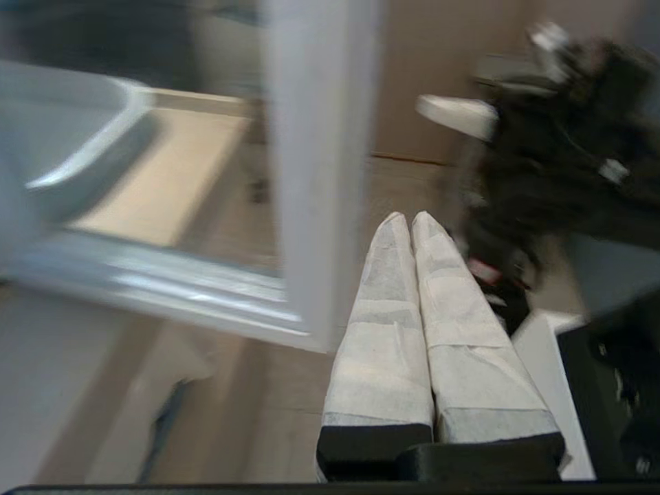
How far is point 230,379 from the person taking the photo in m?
0.998

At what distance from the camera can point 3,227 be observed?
46.4 cm

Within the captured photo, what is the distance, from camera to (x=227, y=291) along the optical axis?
463mm

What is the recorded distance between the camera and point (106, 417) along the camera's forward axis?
0.486 meters

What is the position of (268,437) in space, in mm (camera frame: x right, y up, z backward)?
(-173, -540, -1283)

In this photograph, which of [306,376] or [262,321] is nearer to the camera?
[262,321]

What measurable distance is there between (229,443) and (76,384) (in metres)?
0.586

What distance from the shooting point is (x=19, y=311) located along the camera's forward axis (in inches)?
20.64

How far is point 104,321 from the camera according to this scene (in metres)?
0.521

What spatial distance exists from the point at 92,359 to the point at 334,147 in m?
0.366

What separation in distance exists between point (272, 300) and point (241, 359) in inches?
25.17

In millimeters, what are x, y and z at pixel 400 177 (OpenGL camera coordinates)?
(363, 358, -2292)

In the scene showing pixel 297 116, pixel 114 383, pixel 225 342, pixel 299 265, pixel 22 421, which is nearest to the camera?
pixel 297 116

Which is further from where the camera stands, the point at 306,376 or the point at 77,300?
the point at 306,376

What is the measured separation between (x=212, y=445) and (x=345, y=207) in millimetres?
738

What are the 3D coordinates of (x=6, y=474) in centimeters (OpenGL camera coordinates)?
(-27.1, -19.1, -40.0)

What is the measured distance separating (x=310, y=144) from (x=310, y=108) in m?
0.024

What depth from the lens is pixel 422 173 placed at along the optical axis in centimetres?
235.6

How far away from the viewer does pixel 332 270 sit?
1.166 ft

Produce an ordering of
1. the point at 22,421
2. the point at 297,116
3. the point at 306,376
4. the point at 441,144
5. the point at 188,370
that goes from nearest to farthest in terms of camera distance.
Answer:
the point at 297,116
the point at 22,421
the point at 188,370
the point at 306,376
the point at 441,144

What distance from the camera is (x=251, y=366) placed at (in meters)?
1.086

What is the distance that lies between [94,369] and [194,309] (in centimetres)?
12.1

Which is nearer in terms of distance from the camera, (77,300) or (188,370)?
(77,300)
